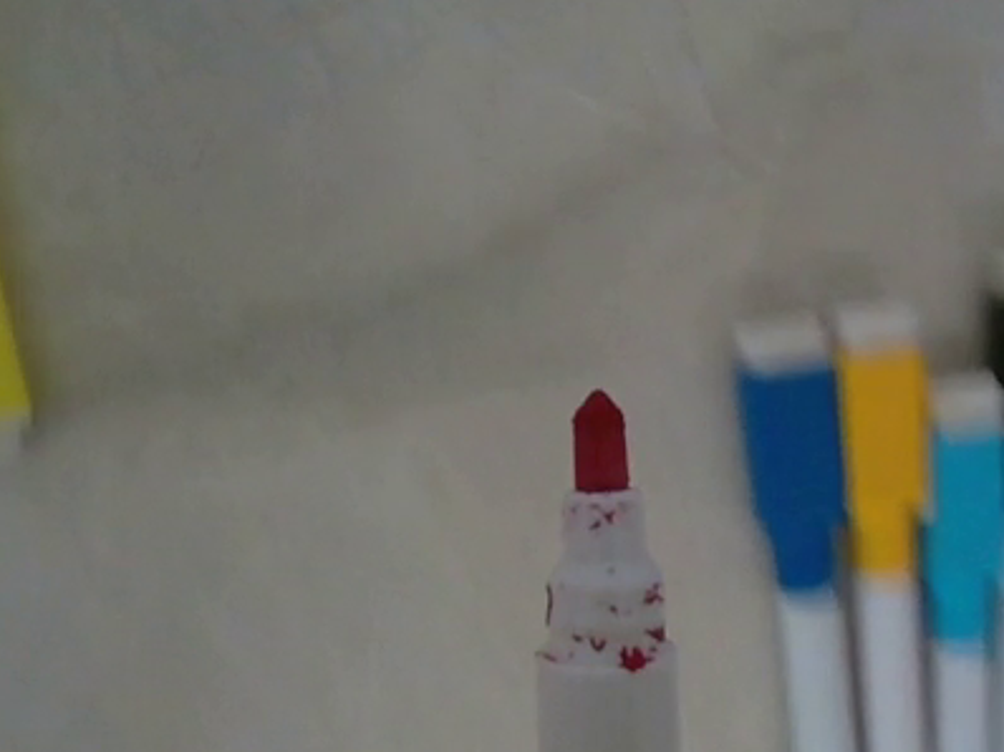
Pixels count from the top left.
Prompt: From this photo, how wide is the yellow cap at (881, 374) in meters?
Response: Best guess: 0.013 metres.

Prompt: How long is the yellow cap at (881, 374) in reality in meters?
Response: I'd say 0.040 metres.

